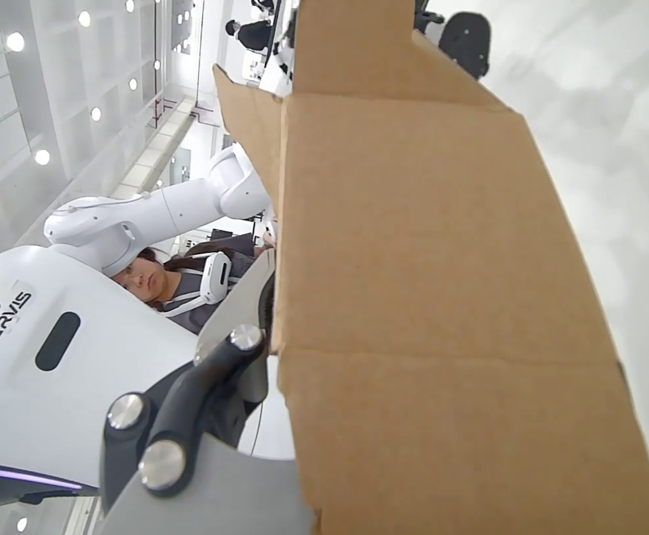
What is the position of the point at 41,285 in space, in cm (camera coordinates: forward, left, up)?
(32.3, 32.5, -2.2)

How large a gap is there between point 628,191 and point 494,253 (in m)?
0.234

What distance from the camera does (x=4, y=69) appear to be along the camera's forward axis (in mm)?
3213

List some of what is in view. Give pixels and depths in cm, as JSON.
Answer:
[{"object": "carton", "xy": [430, 284], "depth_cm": 7.4}]

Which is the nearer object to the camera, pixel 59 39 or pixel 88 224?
pixel 88 224

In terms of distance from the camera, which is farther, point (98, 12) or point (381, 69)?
point (98, 12)

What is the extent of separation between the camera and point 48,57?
12.119 feet

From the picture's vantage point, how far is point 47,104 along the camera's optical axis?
3924 mm

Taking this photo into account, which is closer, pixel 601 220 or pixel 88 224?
pixel 601 220

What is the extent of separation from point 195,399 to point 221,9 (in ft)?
25.945

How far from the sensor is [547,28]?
0.291 m

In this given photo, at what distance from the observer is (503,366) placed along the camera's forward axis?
68 millimetres

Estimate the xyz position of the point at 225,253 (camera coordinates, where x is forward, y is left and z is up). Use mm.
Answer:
(1002, 329, 48)

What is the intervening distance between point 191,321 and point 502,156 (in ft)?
3.103

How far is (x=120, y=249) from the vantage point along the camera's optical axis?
1.669 feet

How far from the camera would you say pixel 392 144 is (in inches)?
3.55

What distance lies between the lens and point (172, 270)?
974mm

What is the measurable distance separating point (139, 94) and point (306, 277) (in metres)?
7.804
